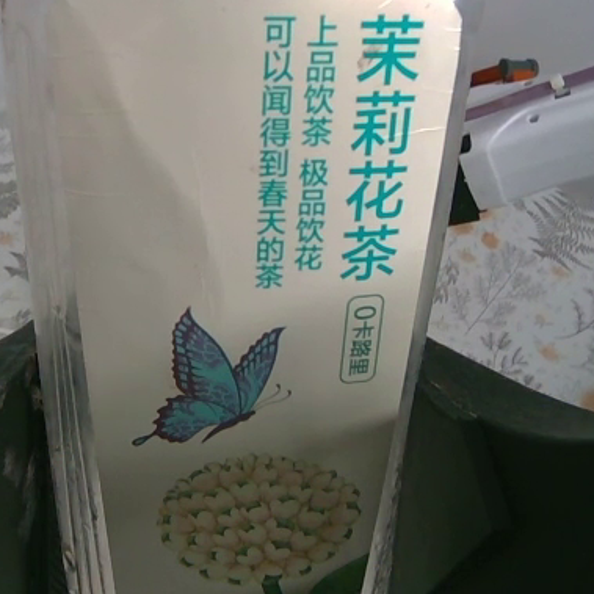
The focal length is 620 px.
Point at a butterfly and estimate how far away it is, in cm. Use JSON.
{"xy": [220, 395], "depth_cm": 8.1}
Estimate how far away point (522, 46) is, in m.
0.817
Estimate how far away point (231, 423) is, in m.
0.083
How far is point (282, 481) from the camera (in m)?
0.088
